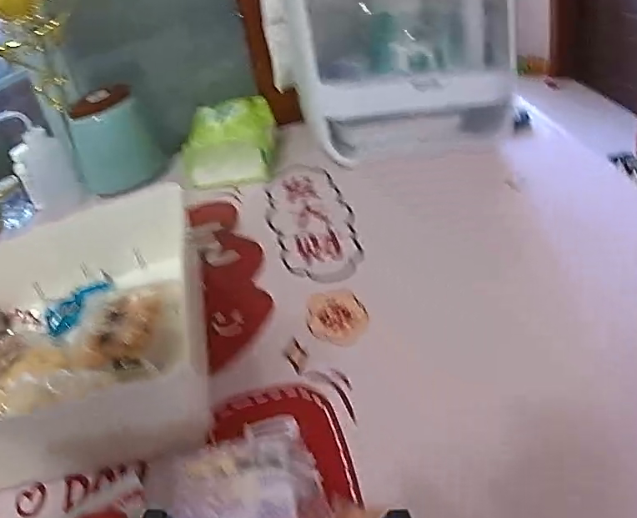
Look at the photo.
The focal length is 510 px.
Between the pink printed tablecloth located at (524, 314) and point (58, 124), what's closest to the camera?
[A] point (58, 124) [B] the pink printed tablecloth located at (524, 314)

B

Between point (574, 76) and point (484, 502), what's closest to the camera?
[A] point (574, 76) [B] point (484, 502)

B

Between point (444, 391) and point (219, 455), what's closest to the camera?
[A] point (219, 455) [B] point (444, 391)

A

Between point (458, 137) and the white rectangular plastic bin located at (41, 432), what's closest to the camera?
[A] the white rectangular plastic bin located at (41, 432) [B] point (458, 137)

A

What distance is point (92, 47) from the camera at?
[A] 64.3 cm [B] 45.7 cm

A

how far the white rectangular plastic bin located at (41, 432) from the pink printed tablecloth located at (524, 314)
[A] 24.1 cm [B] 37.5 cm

B

